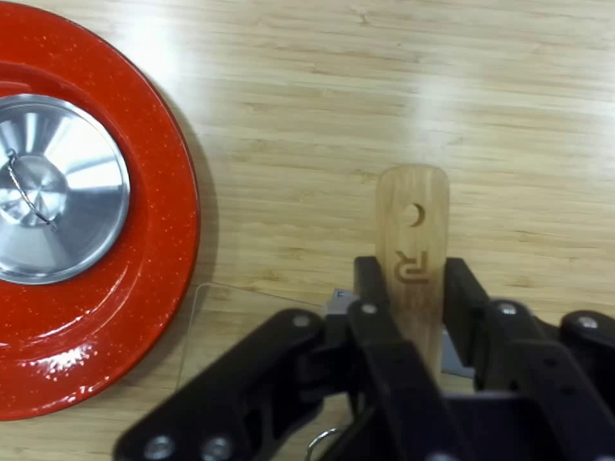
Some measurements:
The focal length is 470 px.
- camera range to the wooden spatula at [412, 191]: 15.3 centimetres
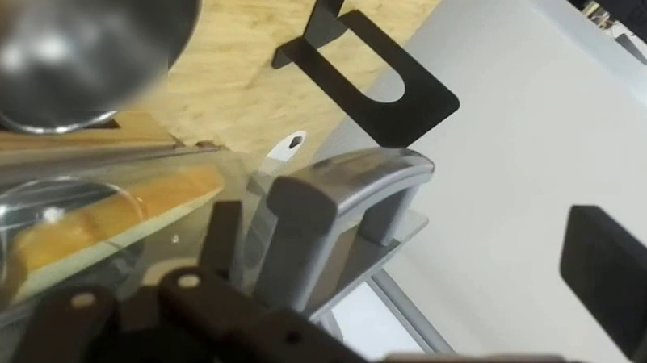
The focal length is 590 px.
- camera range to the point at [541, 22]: 101.5 centimetres
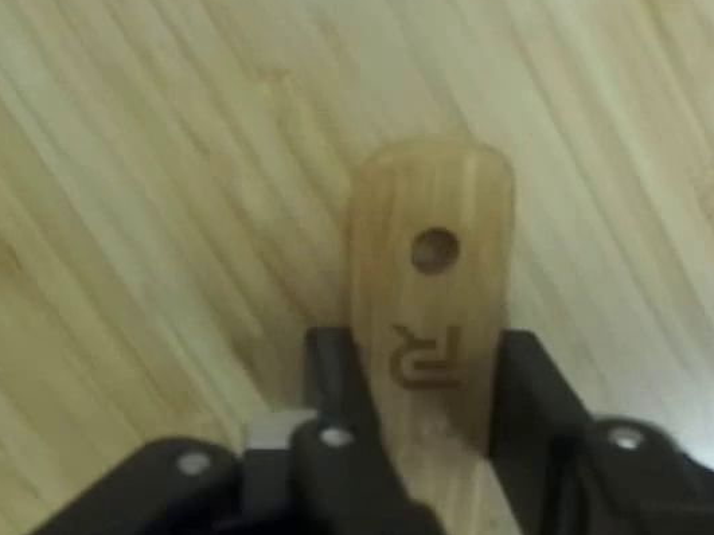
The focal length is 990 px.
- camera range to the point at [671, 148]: 17.5 centimetres
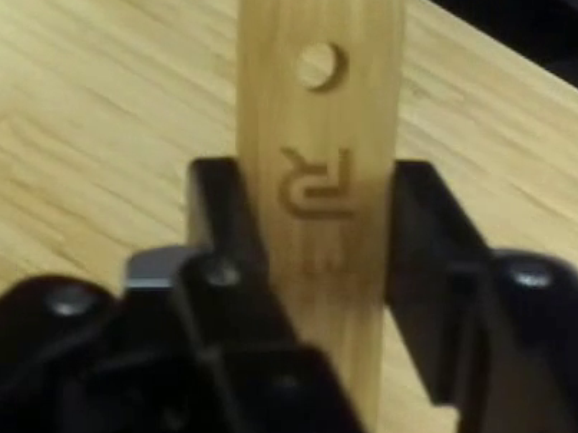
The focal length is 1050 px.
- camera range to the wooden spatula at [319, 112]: 15.7 centimetres
